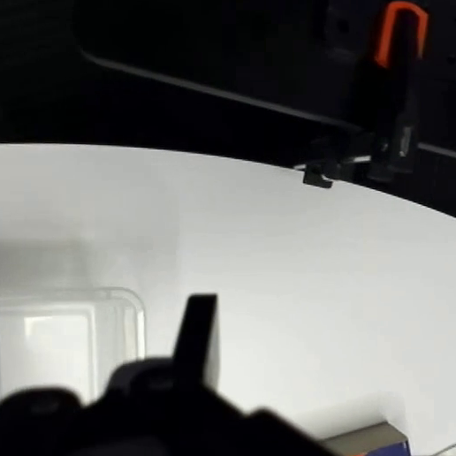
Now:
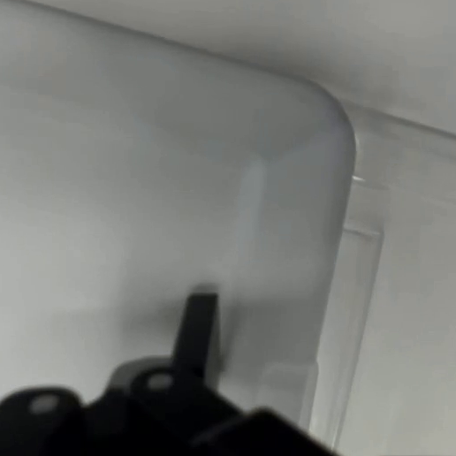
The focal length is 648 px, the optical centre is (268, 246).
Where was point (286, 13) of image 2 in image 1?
[8, 194]
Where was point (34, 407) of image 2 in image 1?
on the gripper
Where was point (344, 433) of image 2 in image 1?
hidden
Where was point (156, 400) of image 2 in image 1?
on the gripper
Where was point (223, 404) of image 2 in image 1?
on the gripper
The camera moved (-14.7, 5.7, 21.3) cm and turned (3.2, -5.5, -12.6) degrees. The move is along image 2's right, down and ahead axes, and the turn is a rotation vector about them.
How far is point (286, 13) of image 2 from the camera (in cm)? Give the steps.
Same point in image 1: (8, 194)
Lens distortion: small
With the camera's turn undone = (8, 194) rotated by (-3.2, 5.5, 12.6) degrees = (91, 184)
Parallax in x = 91 - 286 = -195 px
Pixels from centre = 91 - 268 = -177 px
Depth = (focal length * move right - pixels from centre * move ahead) / parallax = (648 * (-14.7) - (-177) * 21.3) / (-195) = (-9525.6 - (-3770.1)) / (-195) = -5755.5 / (-195) = 29.5 cm
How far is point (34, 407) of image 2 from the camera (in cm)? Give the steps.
Same point in image 1: it moves with the camera, so can't triangulate
Estimated depth: about 10.5 cm
